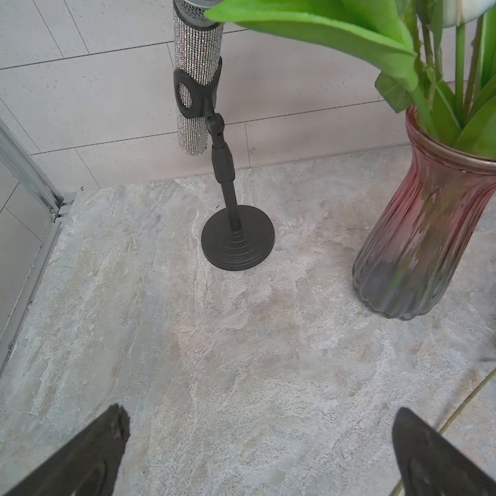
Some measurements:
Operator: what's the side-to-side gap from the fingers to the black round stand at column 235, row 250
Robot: 3.6 cm left.
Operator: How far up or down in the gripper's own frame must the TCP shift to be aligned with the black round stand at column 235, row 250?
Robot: 8.6 cm down.
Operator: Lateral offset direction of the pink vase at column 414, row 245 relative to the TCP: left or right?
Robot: Right.
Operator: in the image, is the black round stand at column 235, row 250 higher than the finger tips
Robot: Yes.
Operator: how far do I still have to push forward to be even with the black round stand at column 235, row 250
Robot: Roughly 30.2 cm.
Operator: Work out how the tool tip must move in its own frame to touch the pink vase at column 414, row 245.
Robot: 14.6 cm right, 2.1 cm down, 17.7 cm forward.
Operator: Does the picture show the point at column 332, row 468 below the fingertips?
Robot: Yes.
